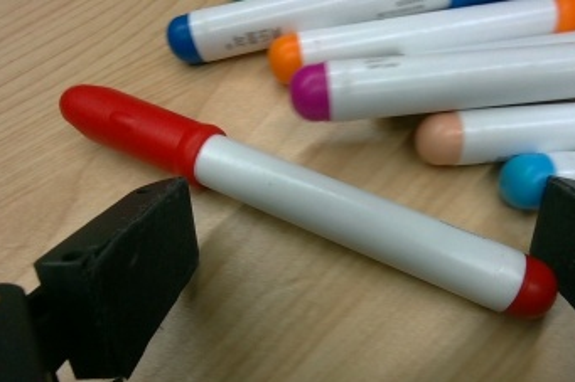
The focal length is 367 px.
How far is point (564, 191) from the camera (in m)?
0.08
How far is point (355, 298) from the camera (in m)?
0.09
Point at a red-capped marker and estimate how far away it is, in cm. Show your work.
Pixel: (318, 202)
Endpoints: (60, 97), (554, 300)
Apparent size = √((554 - 60)² + (300 - 97)²) = 534 px
Actual size ≈ 12.6 cm
Depth = focal length × actual size / apparent size = 367 × 12.6 / 534 = 8.7 cm
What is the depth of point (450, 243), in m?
0.08
